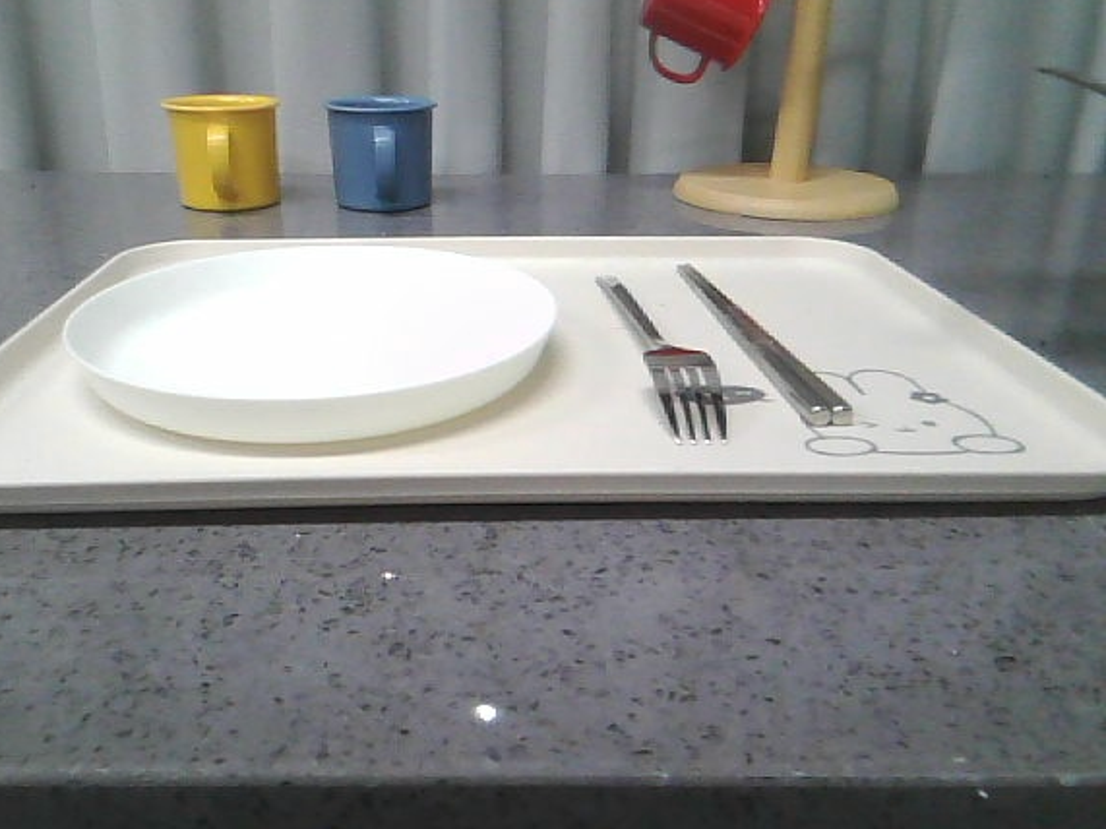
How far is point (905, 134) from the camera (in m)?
0.812
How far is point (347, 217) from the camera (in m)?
0.641
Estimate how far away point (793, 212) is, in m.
0.614
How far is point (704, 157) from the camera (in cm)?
76.4
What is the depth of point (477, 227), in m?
0.790
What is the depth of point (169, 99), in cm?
75.2
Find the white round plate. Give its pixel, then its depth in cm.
(144, 343), 38.7 cm
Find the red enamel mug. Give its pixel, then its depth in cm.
(696, 16), 60.8 cm
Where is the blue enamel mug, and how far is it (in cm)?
(380, 142), 60.3 cm
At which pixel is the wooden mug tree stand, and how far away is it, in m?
(783, 188), 0.662 m
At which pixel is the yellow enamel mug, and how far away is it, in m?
(225, 150), 0.604 m
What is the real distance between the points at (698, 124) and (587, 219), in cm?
11.3
